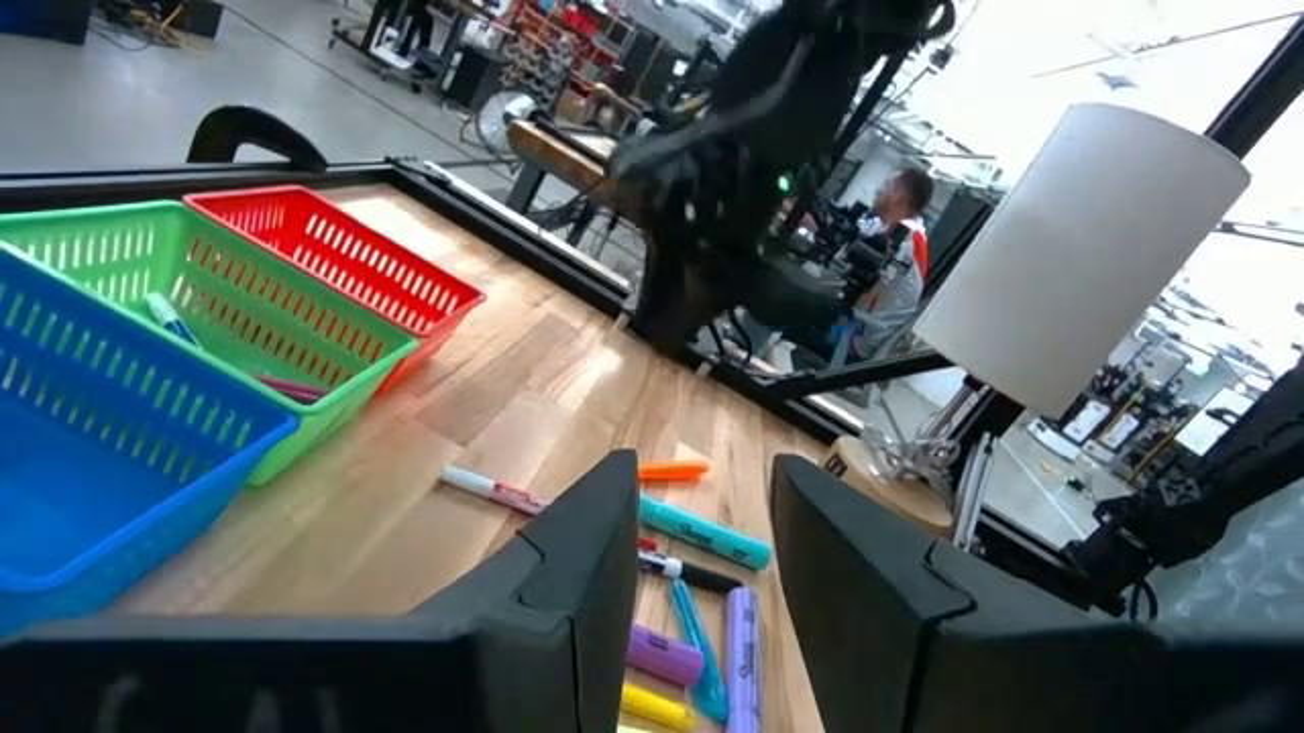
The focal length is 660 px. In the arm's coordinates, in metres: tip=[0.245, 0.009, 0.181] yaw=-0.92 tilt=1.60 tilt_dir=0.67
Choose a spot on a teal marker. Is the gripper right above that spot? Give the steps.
Teal marker: at (663, 518)
Where the gripper would land: below the image
Gap right in the image ≈ 0.083 m
Gap up in the image ≈ 0.290 m
Image right, in the arm's axes = (cos(yaw), sin(yaw)) = (cos(-0.92), sin(-0.92)) = (0.606, -0.796)
Image up, in the arm's axes = (-sin(yaw), cos(yaw)) = (0.796, 0.606)
Move = gap right × image right + gap up × image up = 0.083 × (0.606, -0.796) + 0.290 × (0.796, 0.606) = (0.281, 0.110) m
Target = tip + move = (0.245, 0.009) + (0.281, 0.110) = (0.526, 0.119) m
Length of the move = √(0.281² + 0.110²) = 0.302 m
Lined up (within 0.02 m)? 0.302 ≥ 0.02, so no
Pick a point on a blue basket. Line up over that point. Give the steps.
Blue basket: at (137, 438)
Where the gripper would land: below the image
Gap right in the image ≈ -0.166 m
Gap up in the image ≈ 0.147 m
Image right, in the arm's axes = (cos(yaw), sin(yaw)) = (cos(-0.92), sin(-0.92)) = (0.606, -0.796)
Image up, in the arm's axes = (-sin(yaw), cos(yaw)) = (0.796, 0.606)
Move = gap right × image right + gap up × image up = -0.166 × (0.606, -0.796) + 0.147 × (0.796, 0.606) = (0.016, 0.221) m
Target = tip + move = (0.245, 0.009) + (0.016, 0.221) = (0.261, 0.230) m
Length of the move = √(0.016² + 0.221²) = 0.222 m
Lined up before the move (within 0.02 m)? 0.222 ≥ 0.02, so no
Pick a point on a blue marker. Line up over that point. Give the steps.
Blue marker: at (708, 691)
Where the gripper would land: below the image
Gap right in the image ≈ 0.114 m
Gap up in the image ≈ 0.165 m
Image right, in the arm's axes = (cos(yaw), sin(yaw)) = (cos(-0.92), sin(-0.92)) = (0.606, -0.796)
Image up, in the arm's axes = (-sin(yaw), cos(yaw)) = (0.796, 0.606)
Move = gap right × image right + gap up × image up = 0.114 × (0.606, -0.796) + 0.165 × (0.796, 0.606) = (0.200, 0.009) m
Target = tip + move = (0.245, 0.009) + (0.200, 0.009) = (0.445, 0.018) m
Length of the move = √(0.200² + 0.009²) = 0.200 m
Lined up before the move (within 0.02 m)? 0.200 ≥ 0.02, so no
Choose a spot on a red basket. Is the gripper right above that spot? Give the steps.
Red basket: at (282, 216)
Where the gripper would land: below the image
Gap right in the image ≈ -0.238 m
Gap up in the image ≈ 0.359 m
Image right, in the arm's axes = (cos(yaw), sin(yaw)) = (cos(-0.92), sin(-0.92)) = (0.606, -0.796)
Image up, in the arm's axes = (-sin(yaw), cos(yaw)) = (0.796, 0.606)
Move = gap right × image right + gap up × image up = -0.238 × (0.606, -0.796) + 0.359 × (0.796, 0.606) = (0.142, 0.407) m
Target = tip + move = (0.245, 0.009) + (0.142, 0.407) = (0.387, 0.416) m
Length of the move = √(0.142² + 0.407²) = 0.431 m
Lined up (within 0.02 m)? 0.431 ≥ 0.02, so no
